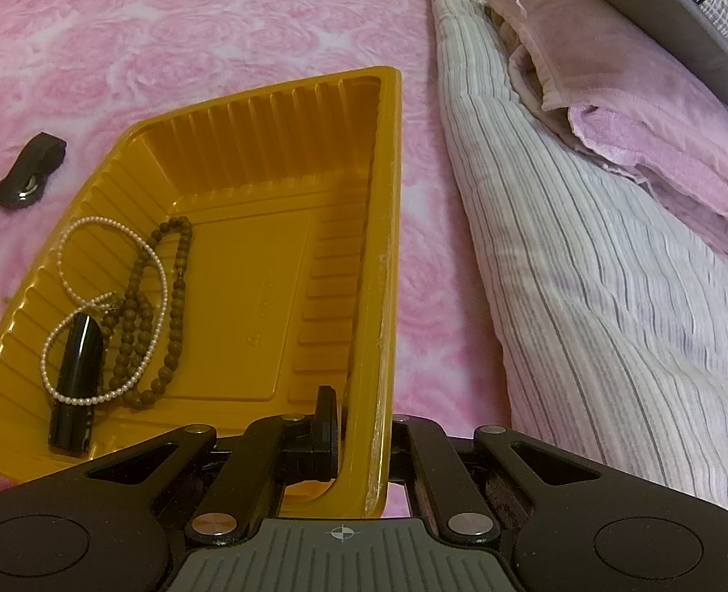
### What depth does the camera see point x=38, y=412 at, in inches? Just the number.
7.0

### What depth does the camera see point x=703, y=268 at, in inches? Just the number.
11.7

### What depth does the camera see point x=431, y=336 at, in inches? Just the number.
12.8

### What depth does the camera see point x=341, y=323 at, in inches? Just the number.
8.5

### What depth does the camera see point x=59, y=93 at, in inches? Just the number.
13.1

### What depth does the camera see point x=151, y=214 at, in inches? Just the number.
11.4

